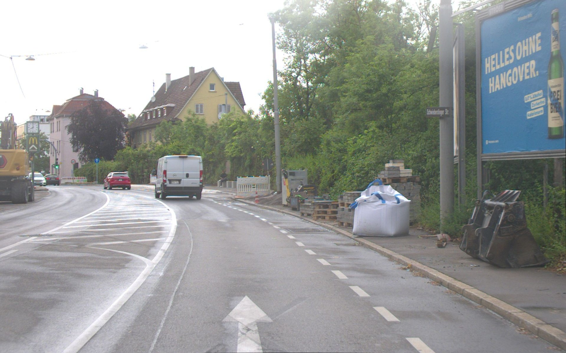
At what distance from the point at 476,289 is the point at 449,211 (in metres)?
9.60

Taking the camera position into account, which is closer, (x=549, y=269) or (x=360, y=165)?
(x=549, y=269)

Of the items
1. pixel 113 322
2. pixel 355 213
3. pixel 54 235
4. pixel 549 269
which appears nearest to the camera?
pixel 113 322

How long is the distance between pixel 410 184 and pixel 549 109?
7500 millimetres

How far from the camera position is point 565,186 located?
48.3 feet

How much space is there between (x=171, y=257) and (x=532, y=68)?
6955mm

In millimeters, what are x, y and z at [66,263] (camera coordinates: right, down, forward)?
(-3315, 1383, 15583)

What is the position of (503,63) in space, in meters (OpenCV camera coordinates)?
(4.08, -2.01, 18.58)

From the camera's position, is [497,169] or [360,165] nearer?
[497,169]

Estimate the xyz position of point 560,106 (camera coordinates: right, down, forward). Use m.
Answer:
(4.57, -1.09, 16.55)

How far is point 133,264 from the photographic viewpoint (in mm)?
15742

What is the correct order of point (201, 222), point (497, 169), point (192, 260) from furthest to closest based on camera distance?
point (201, 222), point (497, 169), point (192, 260)

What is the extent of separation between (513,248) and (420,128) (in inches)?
547

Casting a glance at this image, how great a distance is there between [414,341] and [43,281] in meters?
6.08

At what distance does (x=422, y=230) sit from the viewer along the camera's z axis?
76.1 feet

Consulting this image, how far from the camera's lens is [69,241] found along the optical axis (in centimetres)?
2016

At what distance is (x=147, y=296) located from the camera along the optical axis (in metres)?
11.9

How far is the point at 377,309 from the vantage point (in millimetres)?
10938

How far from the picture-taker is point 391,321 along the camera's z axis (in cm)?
1003

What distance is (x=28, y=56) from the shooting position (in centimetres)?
5131

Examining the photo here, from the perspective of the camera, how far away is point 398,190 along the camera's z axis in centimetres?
2184

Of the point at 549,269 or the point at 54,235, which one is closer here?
the point at 549,269

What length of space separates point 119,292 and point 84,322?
2134 millimetres
